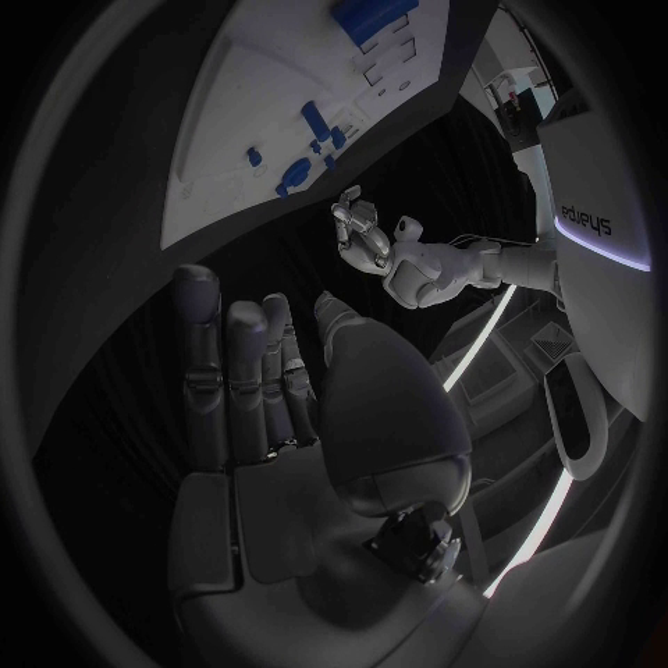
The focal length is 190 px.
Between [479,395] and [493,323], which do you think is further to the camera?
[479,395]

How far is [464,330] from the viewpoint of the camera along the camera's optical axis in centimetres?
251.7

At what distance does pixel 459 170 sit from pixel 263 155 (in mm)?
1339

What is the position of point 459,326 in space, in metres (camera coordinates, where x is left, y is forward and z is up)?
(-2.123, 2.598, 0.094)

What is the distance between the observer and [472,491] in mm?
1279

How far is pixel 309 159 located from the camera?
0.306 meters

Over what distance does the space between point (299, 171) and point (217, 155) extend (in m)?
0.208

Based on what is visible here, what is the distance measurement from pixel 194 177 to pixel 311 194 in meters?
0.504

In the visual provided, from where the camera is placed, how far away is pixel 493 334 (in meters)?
2.087

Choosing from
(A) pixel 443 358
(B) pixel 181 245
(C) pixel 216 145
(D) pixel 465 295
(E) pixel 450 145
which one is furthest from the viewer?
(A) pixel 443 358

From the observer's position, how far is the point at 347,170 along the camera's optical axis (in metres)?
0.577

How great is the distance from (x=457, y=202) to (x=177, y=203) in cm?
141.6

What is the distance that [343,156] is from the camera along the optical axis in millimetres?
407

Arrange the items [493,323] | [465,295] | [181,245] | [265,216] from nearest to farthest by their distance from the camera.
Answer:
[181,245], [265,216], [465,295], [493,323]

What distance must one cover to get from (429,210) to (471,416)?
208.9 cm

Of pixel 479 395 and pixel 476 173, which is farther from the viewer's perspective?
pixel 479 395

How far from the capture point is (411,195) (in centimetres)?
92.0

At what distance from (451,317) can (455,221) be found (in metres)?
0.589

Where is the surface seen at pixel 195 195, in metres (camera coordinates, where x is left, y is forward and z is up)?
(0.155, 0.163, 0.129)

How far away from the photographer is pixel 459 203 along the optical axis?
0.954 meters

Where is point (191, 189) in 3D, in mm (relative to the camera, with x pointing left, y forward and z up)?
(150, 149, 126)

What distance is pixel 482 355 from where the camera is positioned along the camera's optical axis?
6.851 ft

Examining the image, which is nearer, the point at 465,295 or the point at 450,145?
the point at 450,145
